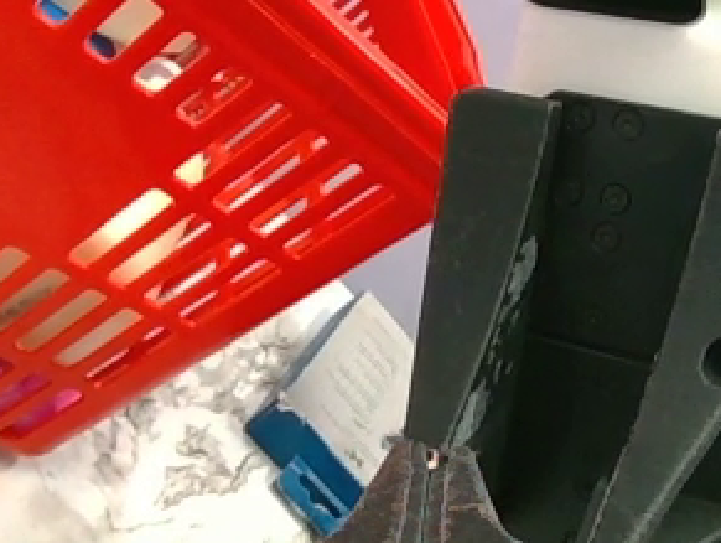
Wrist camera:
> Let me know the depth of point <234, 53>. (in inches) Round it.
approx. 11 in
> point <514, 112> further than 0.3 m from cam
no
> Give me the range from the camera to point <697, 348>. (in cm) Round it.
approx. 17 cm
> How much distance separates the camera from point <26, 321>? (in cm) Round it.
approx. 35 cm
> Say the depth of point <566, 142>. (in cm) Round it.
approx. 19 cm
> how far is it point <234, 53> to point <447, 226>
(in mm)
approx. 107 mm
